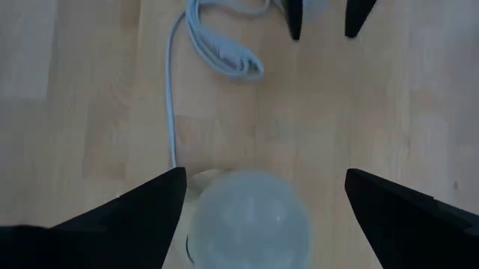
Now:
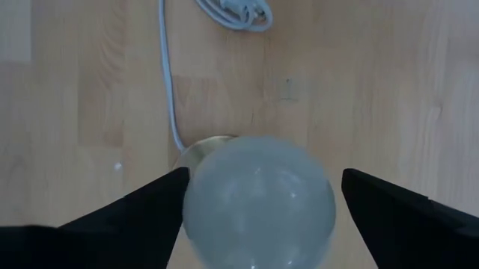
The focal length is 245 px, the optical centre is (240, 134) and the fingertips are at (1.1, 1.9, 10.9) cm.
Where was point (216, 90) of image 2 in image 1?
[214, 129]
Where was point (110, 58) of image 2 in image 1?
[119, 98]
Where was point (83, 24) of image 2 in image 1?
[97, 67]
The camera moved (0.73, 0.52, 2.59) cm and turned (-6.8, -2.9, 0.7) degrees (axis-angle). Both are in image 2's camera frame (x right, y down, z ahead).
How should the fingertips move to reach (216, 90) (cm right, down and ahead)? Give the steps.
Match in image 1: (214, 129)
Lens distortion: small
With the camera's turn undone = (214, 129) rotated by (6.8, 2.9, -0.7) degrees = (226, 100)
Shift in x = 226 - 216 = 10 px
Pixels from centre = 226 - 240 = -14 px
Depth = (focal length · move right - pixels from centre · move ahead) / shift = (245 · 0.73 - (-14) · 2.59) / 10 = (178.85 - (-36.26)) / 10 = 215.11 / 10 = 21.5 cm
Right of the camera = (x - centre x) · depth / focal length = (216 - 240) · 21.5 / 245 = -2.1 cm
Down from the camera = (y - centre y) · depth / focal length = (90 - 134) · 21.5 / 245 = -3.9 cm
Offset = (right, down, depth) - fingertips = (-2.1, -3.9, 21.5) - (1.1, 1.9, 10.9) = (-3.2, -5.8, 10.6) cm
If I closed now, would that point be between the fingertips? no
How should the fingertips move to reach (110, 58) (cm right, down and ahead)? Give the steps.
Match in image 1: (119, 98)
Lens distortion: small
With the camera's turn undone = (119, 98) rotated by (6.8, 2.9, -0.7) degrees = (131, 70)
Shift in x = 131 - 110 = 21 px
Pixels from centre = 131 - 240 = -109 px
Depth = (focal length · move right - pixels from centre · move ahead) / shift = (245 · 0.73 - (-109) · 2.59) / 21 = (178.85 - (-282.31)) / 21 = 461.16 / 21 = 22.0 cm
Right of the camera = (x - centre x) · depth / focal length = (110 - 240) · 22.0 / 245 = -11.7 cm
Down from the camera = (y - centre y) · depth / focal length = (58 - 134) · 22.0 / 245 = -6.8 cm
Offset = (right, down, depth) - fingertips = (-11.7, -6.8, 22.0) - (1.1, 1.9, 10.9) = (-12.8, -8.7, 11.1) cm
If I closed now, would that point be between the fingertips? no
